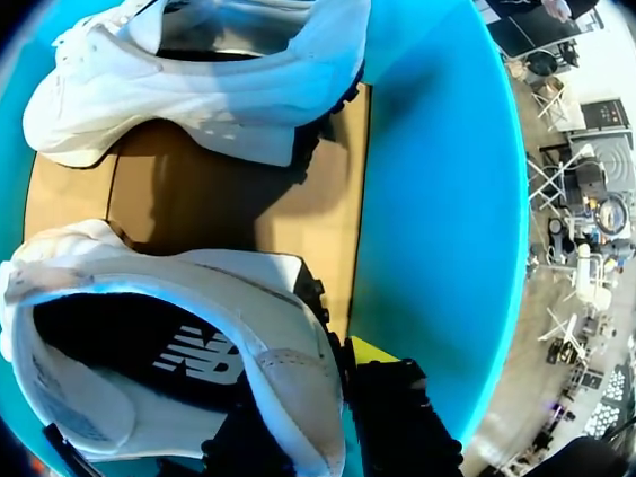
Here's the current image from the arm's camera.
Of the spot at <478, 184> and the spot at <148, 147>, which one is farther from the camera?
It would be the spot at <148, 147>.
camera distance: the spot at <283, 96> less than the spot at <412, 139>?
yes
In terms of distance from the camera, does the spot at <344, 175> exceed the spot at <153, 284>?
yes
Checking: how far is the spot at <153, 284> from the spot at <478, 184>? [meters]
approx 0.142m
